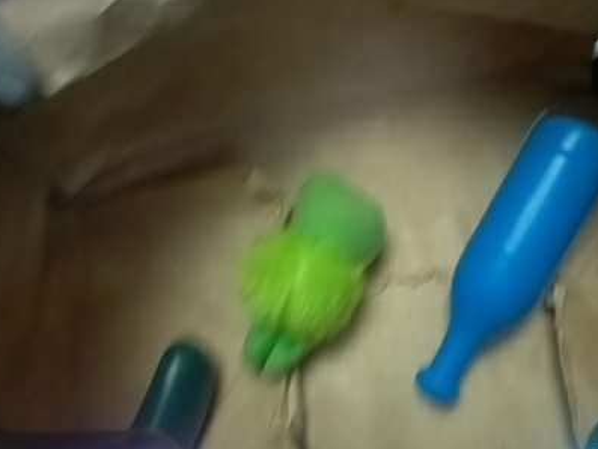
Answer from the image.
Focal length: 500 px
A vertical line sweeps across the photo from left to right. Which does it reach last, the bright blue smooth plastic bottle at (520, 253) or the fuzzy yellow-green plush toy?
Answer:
the bright blue smooth plastic bottle
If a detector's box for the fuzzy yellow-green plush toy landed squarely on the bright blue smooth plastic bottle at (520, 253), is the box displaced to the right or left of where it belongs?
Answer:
right
